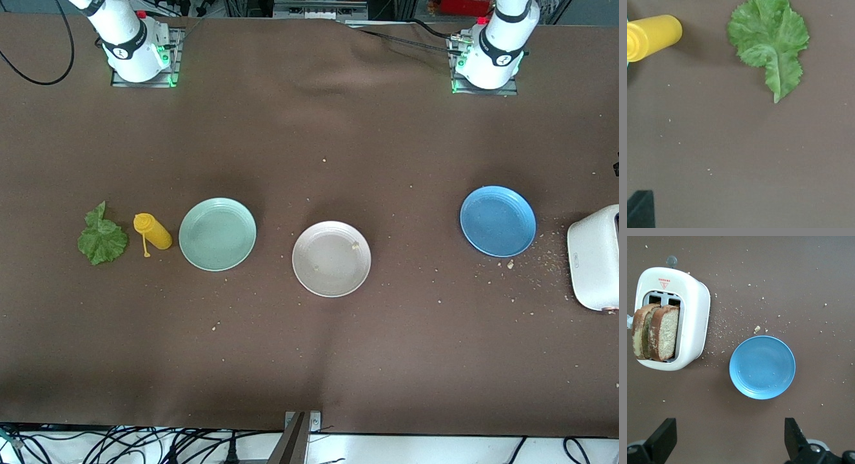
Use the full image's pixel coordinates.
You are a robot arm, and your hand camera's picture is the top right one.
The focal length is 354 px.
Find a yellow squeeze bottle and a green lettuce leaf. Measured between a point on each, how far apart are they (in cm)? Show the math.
Yellow squeeze bottle: at (645, 37), depth ≈ 41.9 cm
Green lettuce leaf: at (771, 38), depth ≈ 54.2 cm
Gap across the image ≈ 14.6 cm
Depth gap = 54.2 − 41.9 = 12.3 cm
Straight-line distance = √(gap across the image² + depth gap²) = √(14.6² + 12.3²) = 19.1 cm
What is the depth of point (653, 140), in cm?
59.5
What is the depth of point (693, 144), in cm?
59.5
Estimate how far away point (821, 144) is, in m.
0.588
